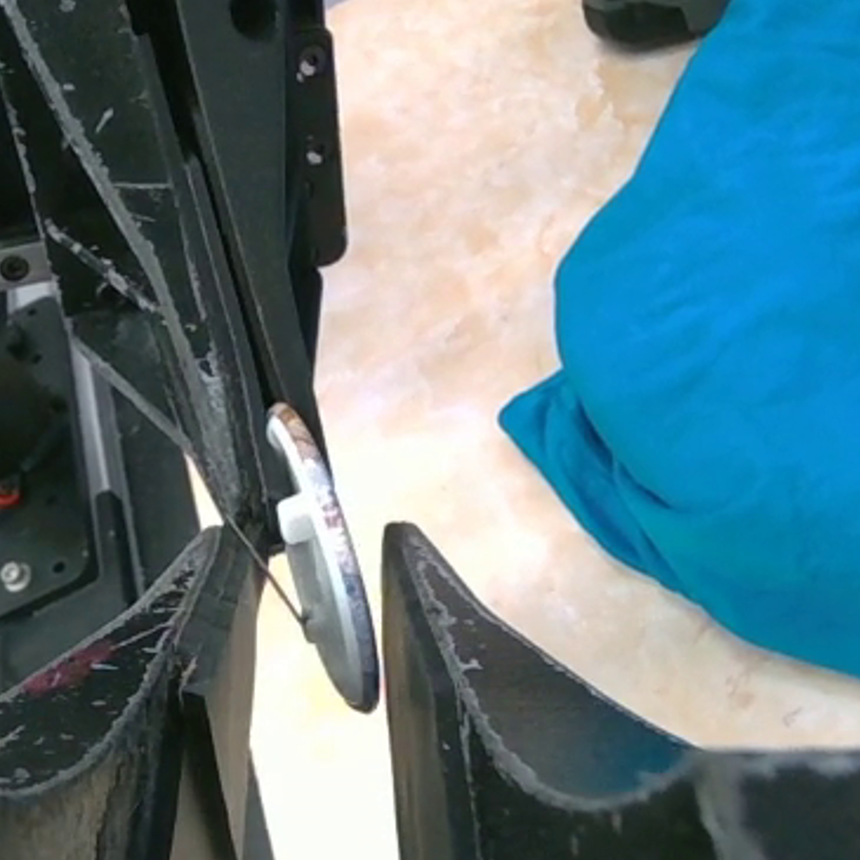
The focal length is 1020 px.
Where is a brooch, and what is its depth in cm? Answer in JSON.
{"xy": [331, 604], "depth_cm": 12.7}
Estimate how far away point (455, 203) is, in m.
0.51
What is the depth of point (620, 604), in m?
0.36
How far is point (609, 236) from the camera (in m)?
0.42
